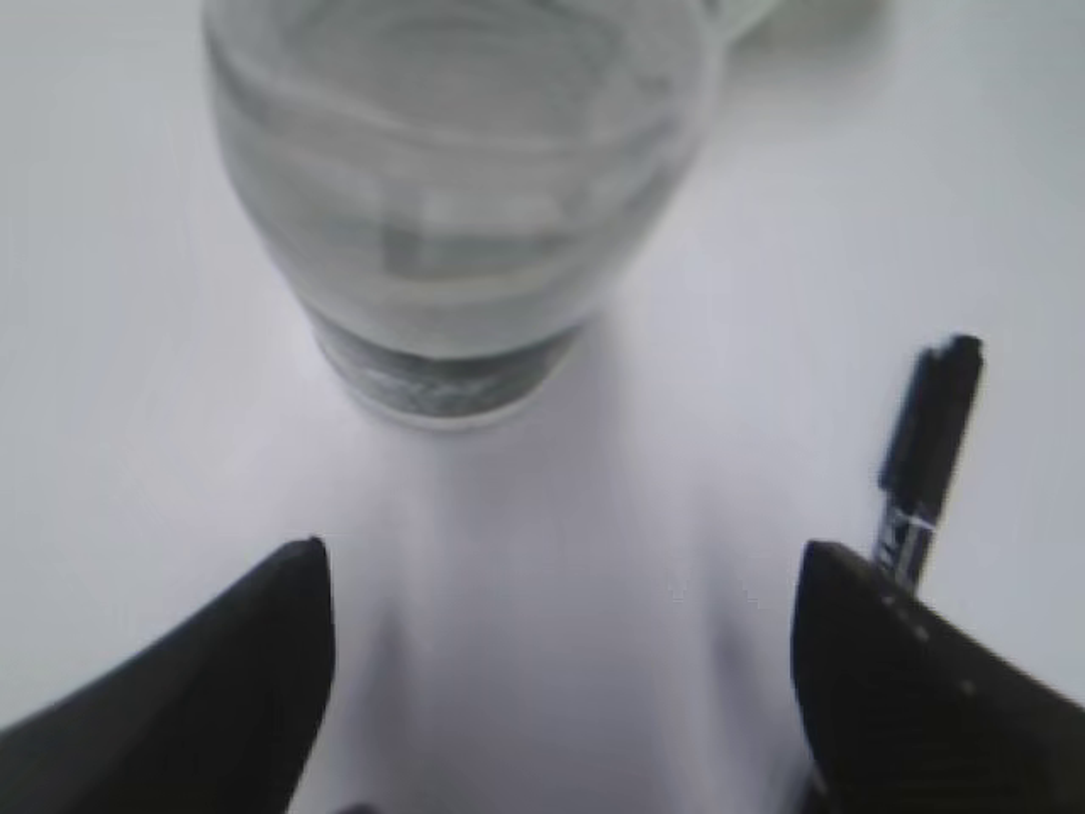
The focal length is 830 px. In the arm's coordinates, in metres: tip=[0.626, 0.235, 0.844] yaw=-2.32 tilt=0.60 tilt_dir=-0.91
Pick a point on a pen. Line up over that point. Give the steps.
Pen: pixel (918, 473)
Going straight down, the gripper lands at: (523, 586)
Offset right in the picture: about 0.089 m
Offset up in the picture: about 0.025 m
Picture right, in the arm's axes = (cos(yaw), sin(yaw)) = (cos(-2.32), sin(-2.32)) = (-0.681, -0.732)
Picture up, in the arm's axes = (-sin(yaw), cos(yaw)) = (0.732, -0.681)
Move = offset right * picture right + offset up * picture up = 0.089 * (-0.681, -0.732) + 0.025 * (0.732, -0.681) = (-0.042, -0.082) m
New position = tip + move = (0.626, 0.235) + (-0.042, -0.082) = (0.584, 0.153) m
Length of the move = sqrt((-0.042)^2 + (-0.082)^2) = 0.092 m
Lined up before the move (within 0.02 m)? 0.092 >= 0.02, so no
